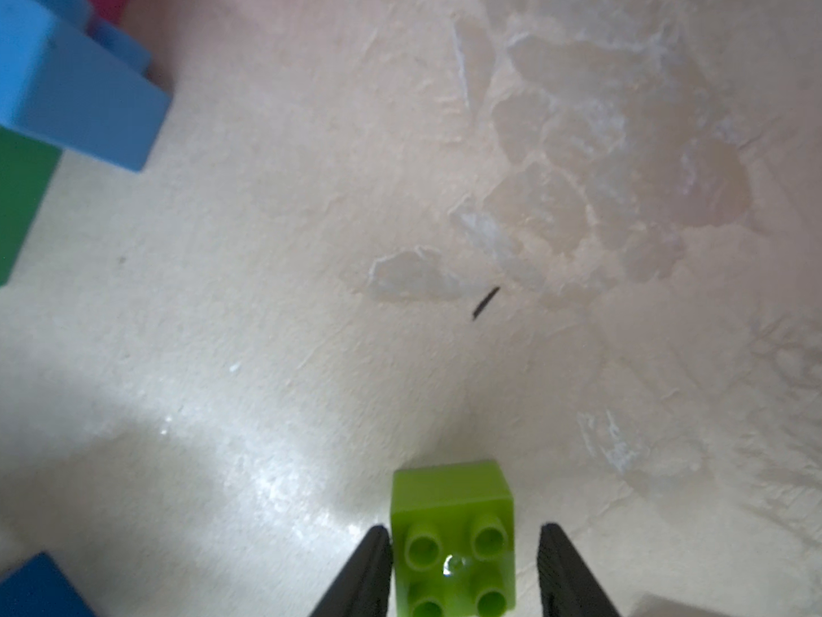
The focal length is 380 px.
[request] how far left or right do the fingers have to go to be in line with the lime lego brick @ x=452, y=546
Use mm.
[reply] Approximately 4 mm left.
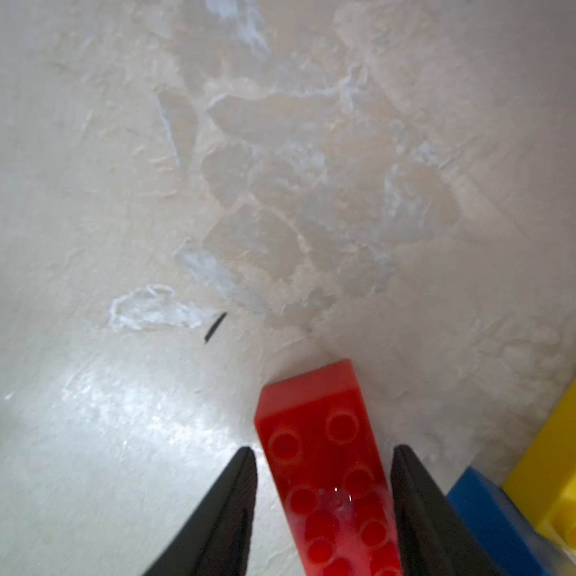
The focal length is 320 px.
[request] how far left or right do the fingers have to go to be in line with the blue brick @ x=481, y=513
Use mm.
[reply] Approximately 51 mm right.
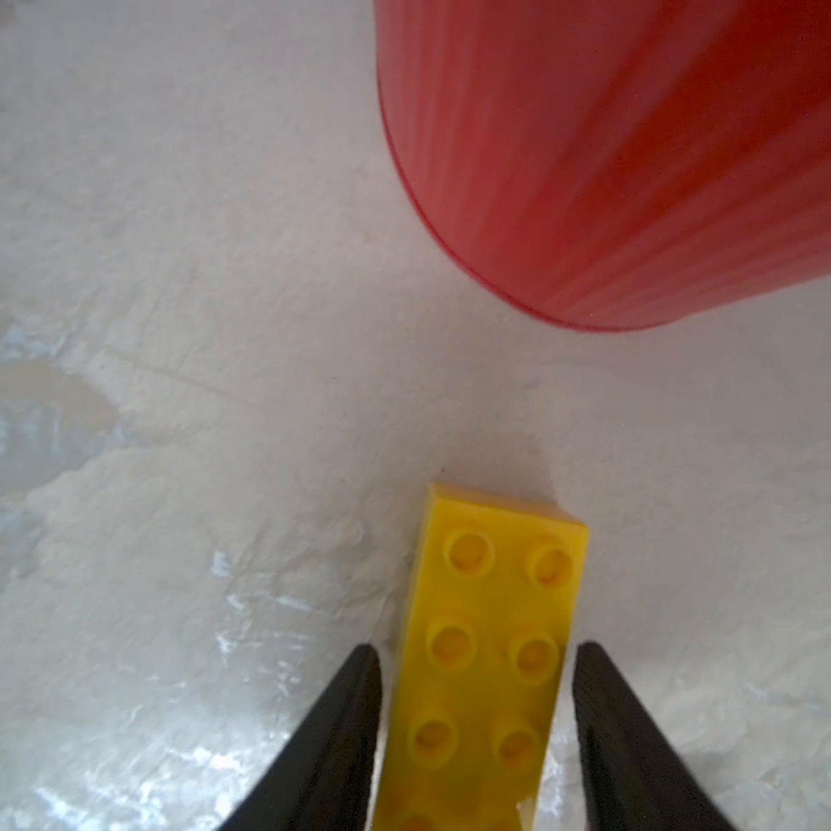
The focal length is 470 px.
[request] how far left or right do the fingers have to go to be in line with the yellow brick @ x=496, y=575
Use mm.
[reply] Approximately 3 mm right.
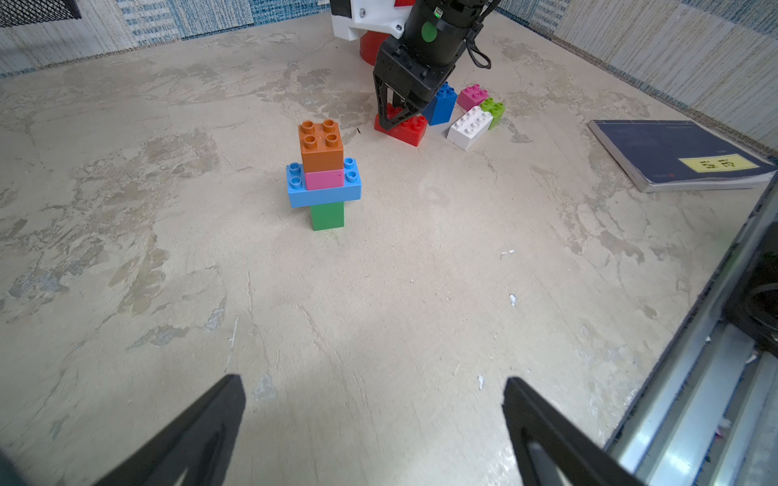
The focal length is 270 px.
[request] how far left or right do the fingers have to go to be in line with the white brick @ x=469, y=126
Use mm.
[reply] Approximately 120 mm right.
